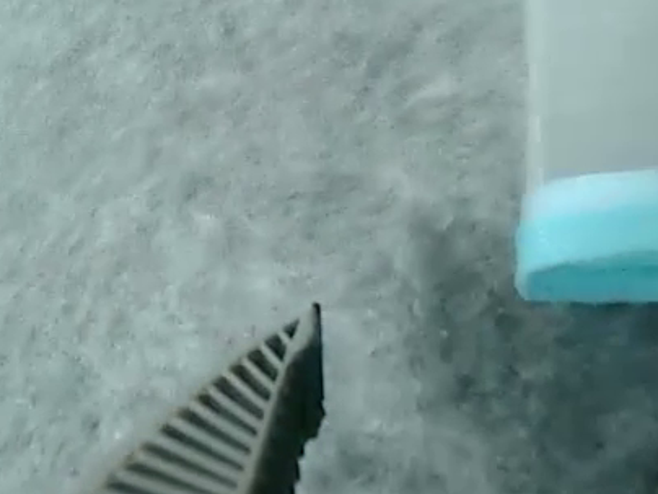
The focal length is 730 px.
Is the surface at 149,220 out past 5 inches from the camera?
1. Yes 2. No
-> 1
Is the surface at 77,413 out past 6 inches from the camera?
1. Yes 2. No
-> 1
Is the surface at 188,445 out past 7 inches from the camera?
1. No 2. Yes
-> 1
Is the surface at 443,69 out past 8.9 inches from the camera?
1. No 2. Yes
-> 1
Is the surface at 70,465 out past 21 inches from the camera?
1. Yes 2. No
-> 2
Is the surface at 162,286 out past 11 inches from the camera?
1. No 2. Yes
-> 1
